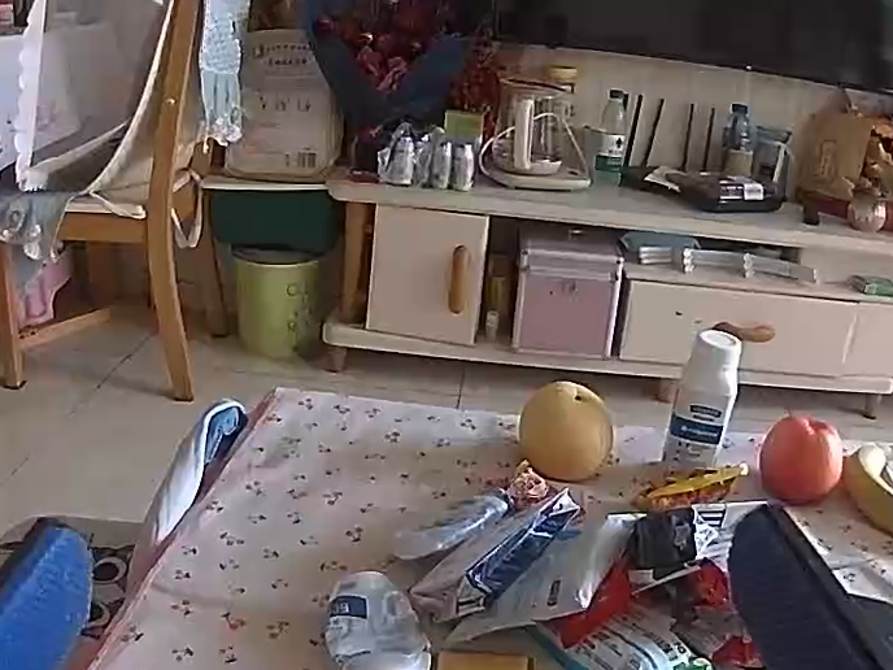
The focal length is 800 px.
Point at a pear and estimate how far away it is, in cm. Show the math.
Location: (567, 429)
Endpoints: (517, 433), (615, 433)
Size in the image = 615 - 517 = 98 px
Real size ~ 8.2 cm
Depth = focal length * real size / size in the image = 800 * 8.2 / 98 = 66.9 cm
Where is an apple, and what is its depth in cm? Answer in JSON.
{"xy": [801, 457], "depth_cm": 60.5}
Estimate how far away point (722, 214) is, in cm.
163.6
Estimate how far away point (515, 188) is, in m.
1.667
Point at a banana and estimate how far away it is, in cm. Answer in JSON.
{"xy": [888, 496], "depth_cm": 57.4}
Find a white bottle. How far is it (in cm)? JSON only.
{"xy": [704, 399], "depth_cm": 61.1}
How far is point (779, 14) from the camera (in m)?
1.650
